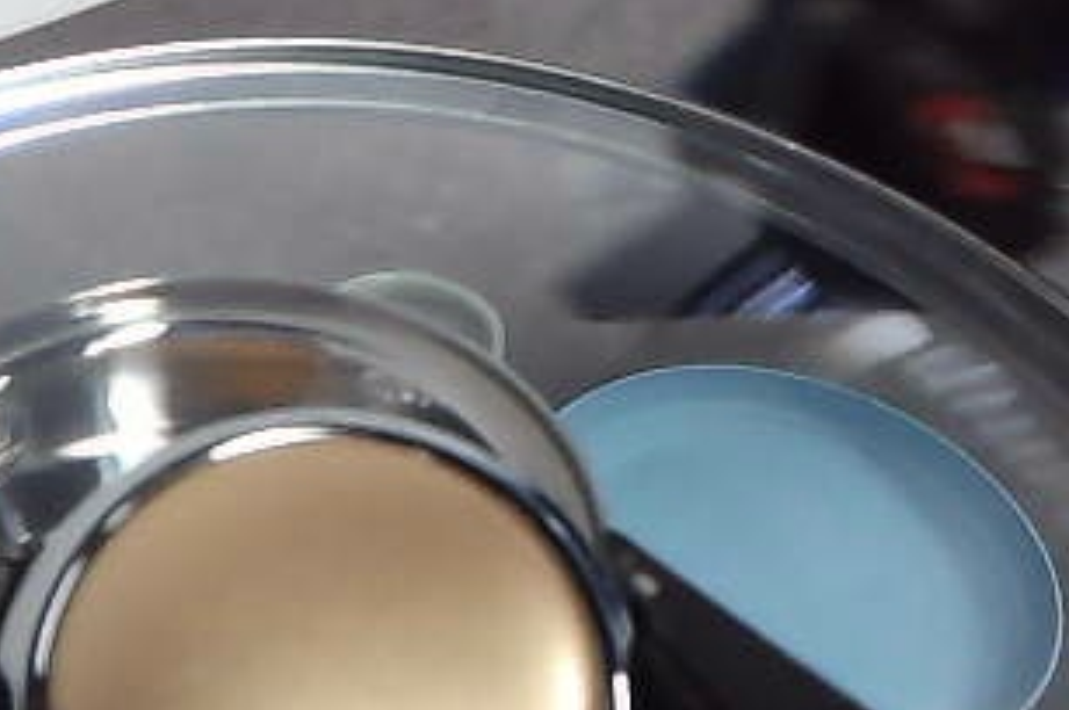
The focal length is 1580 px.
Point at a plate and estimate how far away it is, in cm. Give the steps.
Location: (816, 548)
Opposite edges: (629, 381), (1053, 674)
Size in the image = √((1053 - 629)² + (674 - 381)²) = 515 px
Physical size ≈ 19.3 cm
Depth = focal length × physical size / size in the image = 1580 × 19.3 / 515 = 59.2 cm
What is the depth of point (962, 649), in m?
0.569
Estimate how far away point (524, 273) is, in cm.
23.9
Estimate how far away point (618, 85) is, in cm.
23.8
